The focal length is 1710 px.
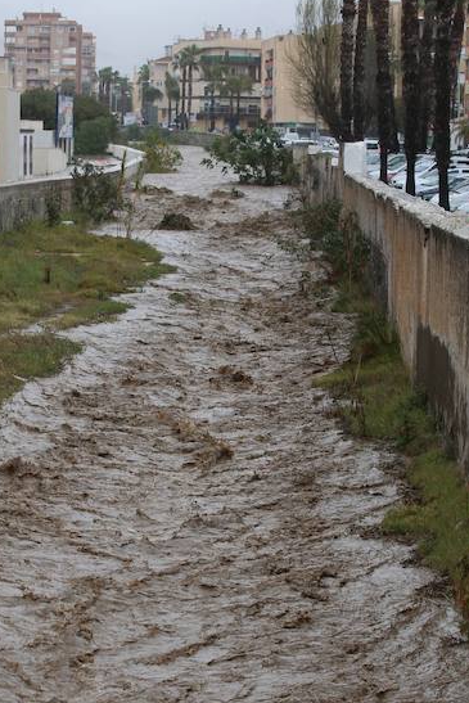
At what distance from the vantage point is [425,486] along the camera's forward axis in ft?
46.6

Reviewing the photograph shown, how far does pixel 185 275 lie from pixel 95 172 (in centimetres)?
1663

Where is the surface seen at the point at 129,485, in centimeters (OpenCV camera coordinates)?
(-95, 121, 1543)

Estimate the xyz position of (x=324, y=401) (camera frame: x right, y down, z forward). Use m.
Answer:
(1.04, 0.58, 19.78)

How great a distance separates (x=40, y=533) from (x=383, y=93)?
145 ft

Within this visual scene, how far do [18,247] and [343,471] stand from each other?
799 inches

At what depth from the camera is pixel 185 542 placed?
1331cm

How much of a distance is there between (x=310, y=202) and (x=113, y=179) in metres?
7.20

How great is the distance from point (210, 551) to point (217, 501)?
1.82m

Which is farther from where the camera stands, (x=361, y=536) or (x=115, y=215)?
(x=115, y=215)

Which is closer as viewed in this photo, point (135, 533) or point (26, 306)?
point (135, 533)

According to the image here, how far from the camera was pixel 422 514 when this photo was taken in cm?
1335

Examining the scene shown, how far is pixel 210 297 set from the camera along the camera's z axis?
104ft

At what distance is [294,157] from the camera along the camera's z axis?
80156 mm

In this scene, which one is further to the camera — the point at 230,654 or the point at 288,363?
the point at 288,363

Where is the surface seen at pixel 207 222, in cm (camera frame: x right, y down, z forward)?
(-81, -388, 5206)

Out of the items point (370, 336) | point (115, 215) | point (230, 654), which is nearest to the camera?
point (230, 654)

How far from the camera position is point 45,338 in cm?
2295

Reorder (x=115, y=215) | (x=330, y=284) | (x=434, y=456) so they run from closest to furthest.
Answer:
1. (x=434, y=456)
2. (x=330, y=284)
3. (x=115, y=215)

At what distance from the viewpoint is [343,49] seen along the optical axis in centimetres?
6701

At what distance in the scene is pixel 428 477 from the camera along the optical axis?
14.4 m

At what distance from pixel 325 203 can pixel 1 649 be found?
3388 centimetres

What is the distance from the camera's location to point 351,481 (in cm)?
1534
